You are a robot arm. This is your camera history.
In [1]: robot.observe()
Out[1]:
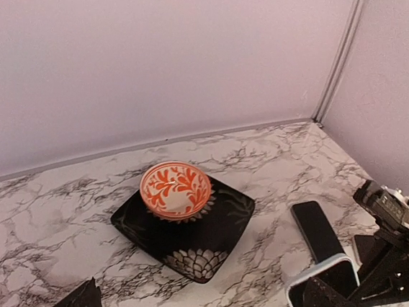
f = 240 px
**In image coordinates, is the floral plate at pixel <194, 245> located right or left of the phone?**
left

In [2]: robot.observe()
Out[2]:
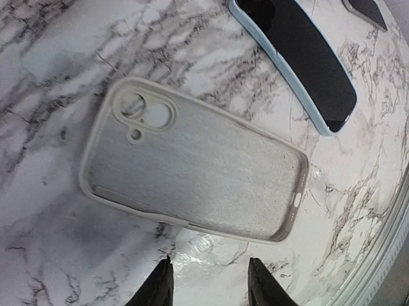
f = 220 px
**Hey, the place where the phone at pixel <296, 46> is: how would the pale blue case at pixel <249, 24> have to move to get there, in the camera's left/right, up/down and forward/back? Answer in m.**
right by 0.041, down by 0.011 and forward by 0.008

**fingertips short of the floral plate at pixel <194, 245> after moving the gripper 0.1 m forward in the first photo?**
yes

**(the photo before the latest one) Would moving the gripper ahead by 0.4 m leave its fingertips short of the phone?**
no

